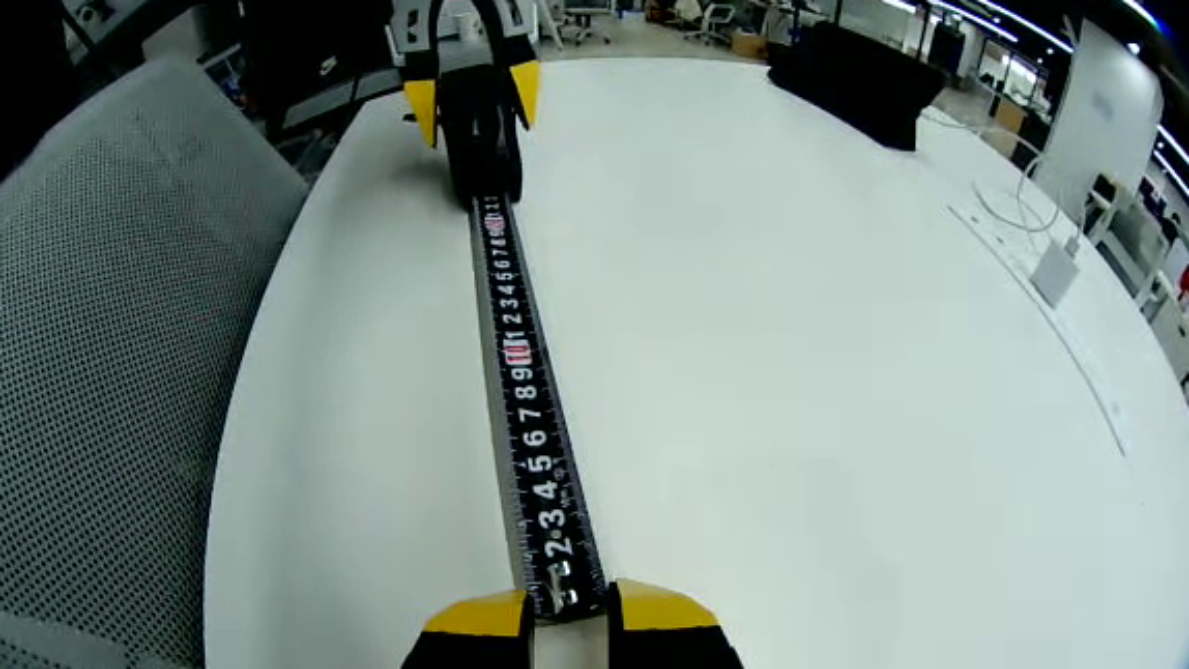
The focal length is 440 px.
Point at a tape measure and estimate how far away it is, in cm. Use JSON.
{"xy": [556, 558], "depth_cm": 12.3}
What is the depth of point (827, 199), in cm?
26.6
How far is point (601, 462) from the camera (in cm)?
15.8
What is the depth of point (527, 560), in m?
0.12
